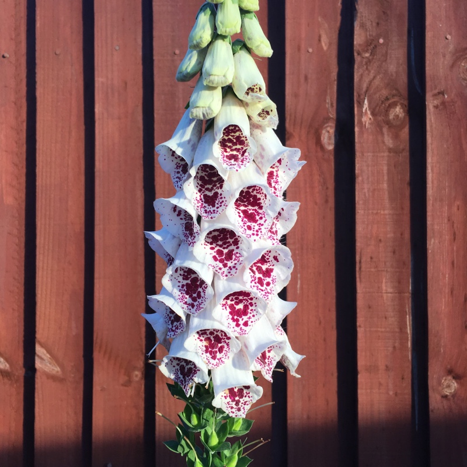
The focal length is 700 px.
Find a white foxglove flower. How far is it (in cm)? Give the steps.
Location: (208, 180)
Endpoints: (205, 132), (210, 218)
Apparent size = √((210 - 205)² + (218 - 132)²) = 86 px
Physical size ≈ 4.9 cm
Distance = focal length × physical size / apparent size = 700 × 4.9 / 86 = 39.9 cm
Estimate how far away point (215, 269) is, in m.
0.40
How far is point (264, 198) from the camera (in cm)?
41.0
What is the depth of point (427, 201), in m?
0.61
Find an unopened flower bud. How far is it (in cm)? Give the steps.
Location: (219, 62)
Endpoints: (215, 85), (222, 35)
Apparent size = √((222 - 215)² + (85 - 35)²) = 50 px
Physical size ≈ 2.8 cm
Distance = focal length × physical size / apparent size = 700 × 2.8 / 50 = 39.2 cm
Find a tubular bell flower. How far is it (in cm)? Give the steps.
Location: (247, 76)
Endpoints: (237, 39), (254, 101)
Apparent size = √((254 - 237)² + (101 - 39)²) = 64 px
Physical size ≈ 3.7 cm
Distance = focal length × physical size / apparent size = 700 × 3.7 / 64 = 40.5 cm
